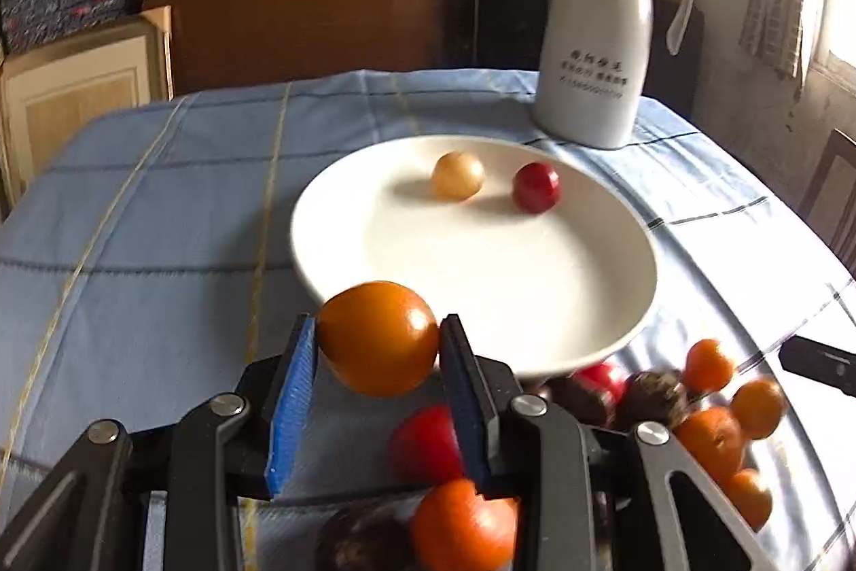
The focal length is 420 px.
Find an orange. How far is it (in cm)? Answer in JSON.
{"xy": [376, 330], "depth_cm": 11.3}
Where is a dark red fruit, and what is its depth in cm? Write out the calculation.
Position in the image: (535, 189)
Edges: (536, 162), (536, 213)
Size in pixels = 213 - 162 = 51 px
Physical size ≈ 4.1 cm
Distance = focal length · physical size / size in pixels = 420 · 4.1 / 51 = 33.8 cm
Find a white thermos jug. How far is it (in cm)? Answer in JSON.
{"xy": [595, 50], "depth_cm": 39.6}
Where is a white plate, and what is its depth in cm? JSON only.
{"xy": [550, 293], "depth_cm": 25.9}
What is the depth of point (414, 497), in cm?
16.4
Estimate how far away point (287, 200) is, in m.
0.354
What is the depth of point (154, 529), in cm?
13.4
